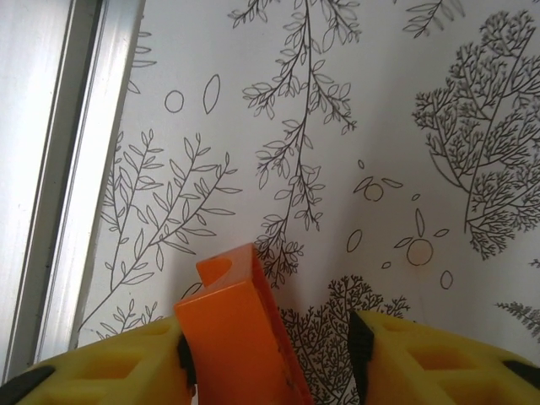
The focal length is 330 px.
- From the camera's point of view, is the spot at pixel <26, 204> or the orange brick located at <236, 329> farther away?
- the spot at pixel <26, 204>
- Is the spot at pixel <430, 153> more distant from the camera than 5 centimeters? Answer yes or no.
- yes
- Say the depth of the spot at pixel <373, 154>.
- 10.3 centimeters
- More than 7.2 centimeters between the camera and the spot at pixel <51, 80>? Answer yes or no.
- yes
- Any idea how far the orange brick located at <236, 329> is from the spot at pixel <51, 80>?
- 8.8 centimeters
